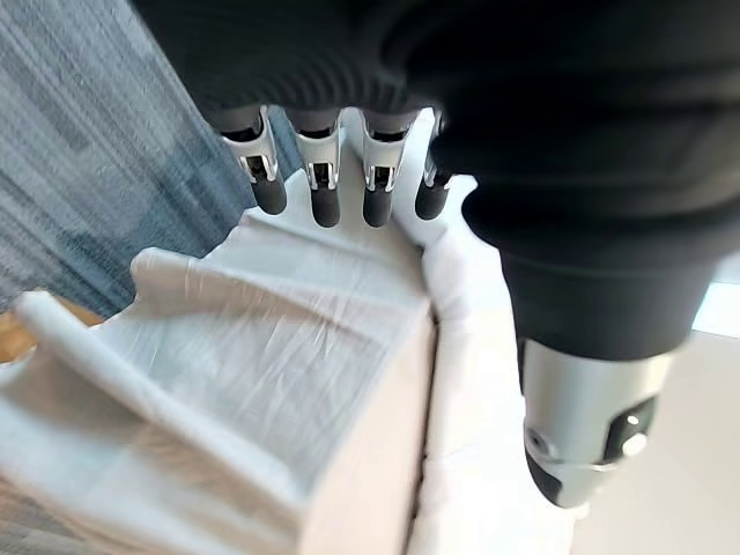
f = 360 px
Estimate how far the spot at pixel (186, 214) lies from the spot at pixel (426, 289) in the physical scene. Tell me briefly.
Close to 59.5 centimetres.

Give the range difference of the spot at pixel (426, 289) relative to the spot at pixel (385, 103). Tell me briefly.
By about 27.0 centimetres.

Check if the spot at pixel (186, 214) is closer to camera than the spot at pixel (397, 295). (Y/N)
N

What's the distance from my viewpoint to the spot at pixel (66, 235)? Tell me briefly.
Roughly 57.0 centimetres from the viewpoint.

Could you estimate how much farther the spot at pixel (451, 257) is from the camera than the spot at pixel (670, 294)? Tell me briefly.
Roughly 27.0 centimetres farther from the camera.

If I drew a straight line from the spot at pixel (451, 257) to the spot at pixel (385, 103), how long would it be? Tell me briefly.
Around 26.5 centimetres.

